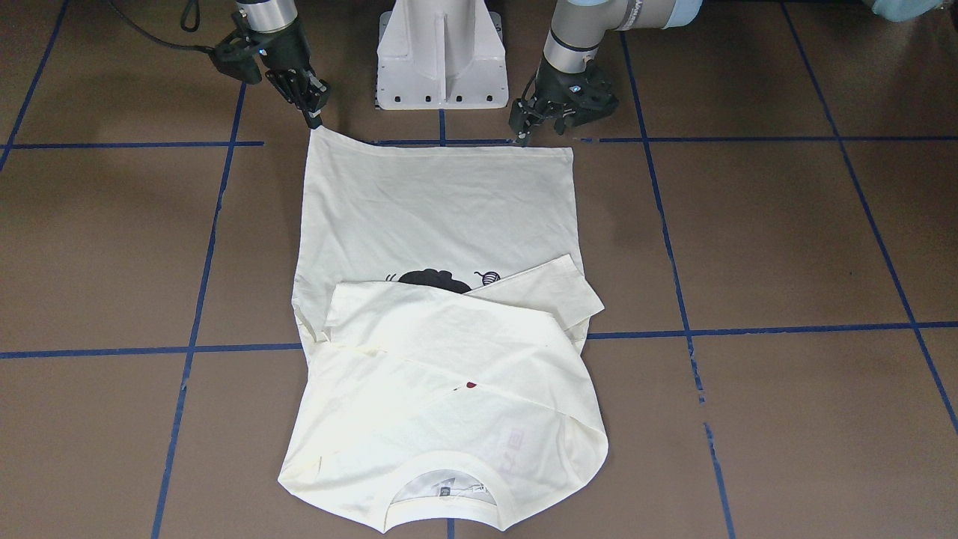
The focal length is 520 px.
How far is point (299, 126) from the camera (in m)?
1.00
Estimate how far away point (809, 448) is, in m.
0.79
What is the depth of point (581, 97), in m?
0.75
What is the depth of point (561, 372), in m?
0.80
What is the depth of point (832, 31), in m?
1.19
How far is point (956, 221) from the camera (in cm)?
97.4
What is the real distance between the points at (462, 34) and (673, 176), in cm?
48.4
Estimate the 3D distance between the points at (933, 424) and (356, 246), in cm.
97.3
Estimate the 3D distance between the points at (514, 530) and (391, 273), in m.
0.44
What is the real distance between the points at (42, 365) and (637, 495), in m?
0.91
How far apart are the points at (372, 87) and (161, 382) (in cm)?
65.4
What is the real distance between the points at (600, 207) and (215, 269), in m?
0.68
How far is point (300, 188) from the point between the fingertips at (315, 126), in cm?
11.5
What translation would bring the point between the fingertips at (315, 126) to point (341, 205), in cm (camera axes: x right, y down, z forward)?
3.9, 13.3, 2.4
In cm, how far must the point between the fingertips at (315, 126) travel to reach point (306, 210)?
14.7
